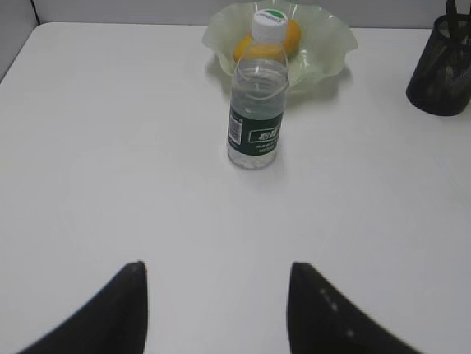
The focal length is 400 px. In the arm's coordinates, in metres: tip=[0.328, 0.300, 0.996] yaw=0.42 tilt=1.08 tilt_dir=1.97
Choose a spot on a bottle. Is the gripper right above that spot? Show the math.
Bottle: at (260, 82)
Spot straight below the gripper: below the image
Offset right in the image ≈ 0.050 m
Offset up in the image ≈ 0.281 m
Image right, in the arm's axes = (cos(yaw), sin(yaw)) = (cos(0.42), sin(0.42)) = (0.913, 0.408)
Image up, in the arm's axes = (-sin(yaw), cos(yaw)) = (-0.408, 0.913)
Move = offset right × image right + offset up × image up = 0.050 × (0.913, 0.408) + 0.281 × (-0.408, 0.913) = (-0.069, 0.277) m
Target = tip + move = (0.328, 0.300) + (-0.069, 0.277) = (0.259, 0.577) m
Length of the move = √((-0.069)² + 0.277²) = 0.285 m
Lined up (within 0.02 m)? 0.285 ≥ 0.02, so no
